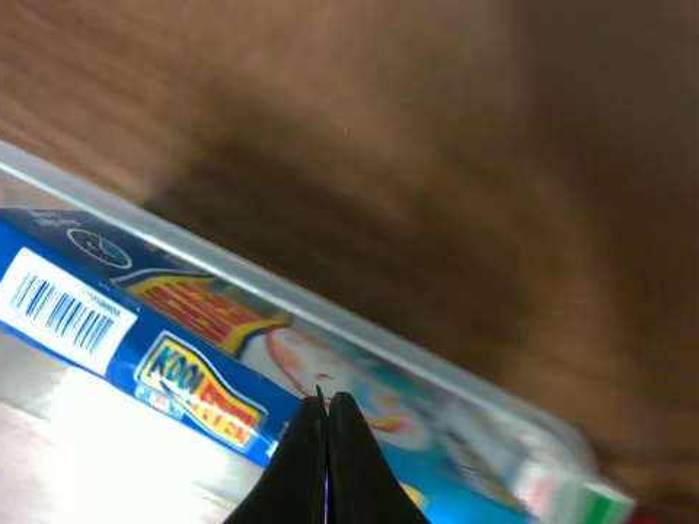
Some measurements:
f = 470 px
(1) How far should the jaws open to grab the barcode at (44, 300)? Answer in a sentence.
Solution: Edge to edge, the barcode at (44, 300) spans 1.9 centimeters.
(2) Looking at this picture, how long is the barcode at (44, 300)? Answer in a sentence.
Solution: The estimated length of the barcode at (44, 300) is 3.4 centimeters.
